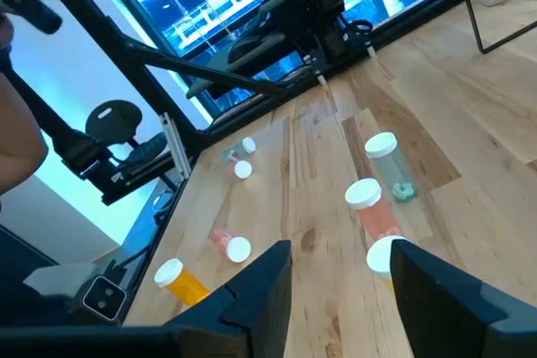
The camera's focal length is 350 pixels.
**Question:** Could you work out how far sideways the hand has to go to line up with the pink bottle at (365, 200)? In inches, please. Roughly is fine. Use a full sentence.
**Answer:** Centering the tool tip on the pink bottle at (365, 200) calls for a sideways translation of 1 inch right.

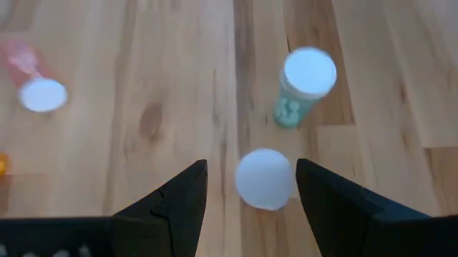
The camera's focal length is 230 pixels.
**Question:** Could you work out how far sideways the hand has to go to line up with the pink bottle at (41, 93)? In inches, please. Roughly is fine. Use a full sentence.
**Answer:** Centering the tool tip on the pink bottle at (41, 93) calls for a sideways translation of 6 inches left.

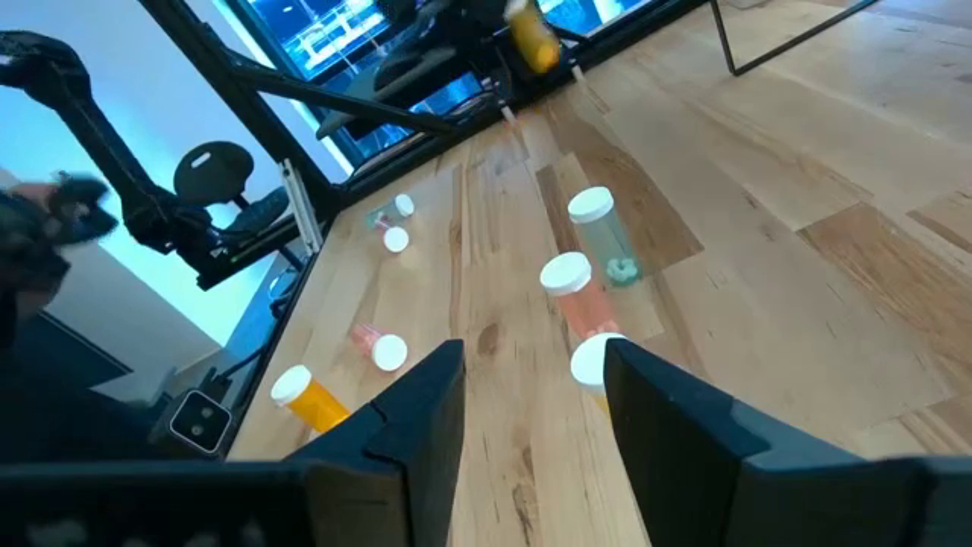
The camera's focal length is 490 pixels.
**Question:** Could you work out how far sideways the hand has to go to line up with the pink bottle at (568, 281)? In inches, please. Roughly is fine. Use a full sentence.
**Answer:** Centering the tool tip on the pink bottle at (568, 281) calls for a sideways translation of 1 inch right.

